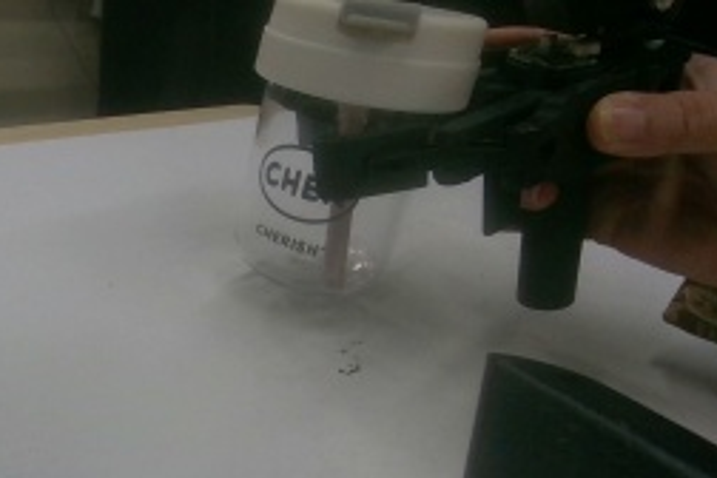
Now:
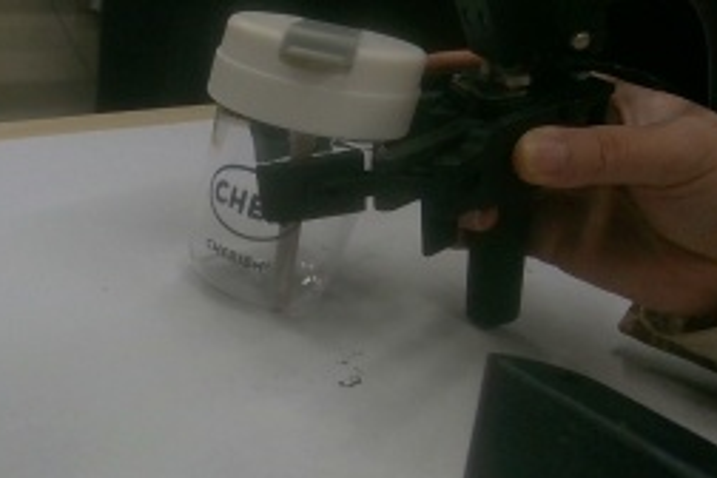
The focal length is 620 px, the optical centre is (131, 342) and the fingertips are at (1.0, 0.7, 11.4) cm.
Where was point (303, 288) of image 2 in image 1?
[354, 274]
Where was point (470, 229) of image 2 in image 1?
[528, 207]
